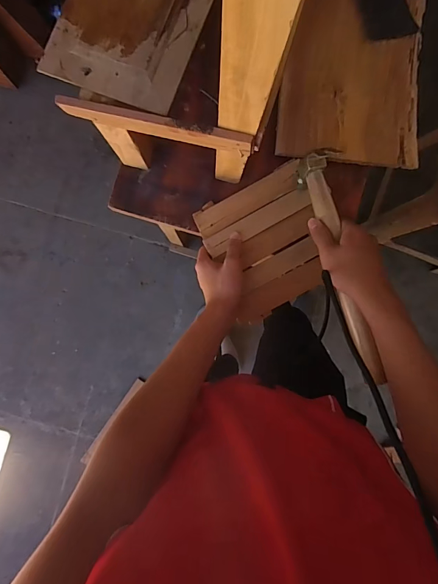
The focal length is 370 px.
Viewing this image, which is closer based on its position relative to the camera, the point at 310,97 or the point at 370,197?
the point at 310,97

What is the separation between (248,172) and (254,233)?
0.101m

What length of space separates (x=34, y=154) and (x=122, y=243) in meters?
0.504

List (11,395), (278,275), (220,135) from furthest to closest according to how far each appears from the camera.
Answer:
(11,395)
(278,275)
(220,135)

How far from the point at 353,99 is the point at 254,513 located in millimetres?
580

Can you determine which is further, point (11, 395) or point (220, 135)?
point (11, 395)

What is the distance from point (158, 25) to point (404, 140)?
424 millimetres

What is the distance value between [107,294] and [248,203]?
0.987m

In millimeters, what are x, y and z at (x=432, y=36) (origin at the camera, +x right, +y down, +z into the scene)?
(877, -1049, 1439)

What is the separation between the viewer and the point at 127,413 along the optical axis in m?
0.421

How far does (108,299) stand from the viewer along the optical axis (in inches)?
56.24

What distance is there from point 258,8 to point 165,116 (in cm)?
20.7

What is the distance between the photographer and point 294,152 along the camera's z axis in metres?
0.567

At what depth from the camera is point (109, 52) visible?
366 mm

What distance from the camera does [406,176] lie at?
1.015 metres

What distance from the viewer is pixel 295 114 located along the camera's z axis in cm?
56.1

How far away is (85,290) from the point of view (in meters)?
1.433

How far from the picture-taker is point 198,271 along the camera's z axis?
567 mm

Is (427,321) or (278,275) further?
(427,321)

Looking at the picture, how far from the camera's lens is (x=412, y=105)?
583mm

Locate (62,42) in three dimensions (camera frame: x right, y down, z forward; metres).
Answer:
(-0.169, -0.270, 0.374)

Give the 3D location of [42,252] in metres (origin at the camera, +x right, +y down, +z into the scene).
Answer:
(-0.698, -0.162, 1.450)

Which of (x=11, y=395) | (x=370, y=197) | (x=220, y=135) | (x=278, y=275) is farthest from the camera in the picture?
(x=11, y=395)
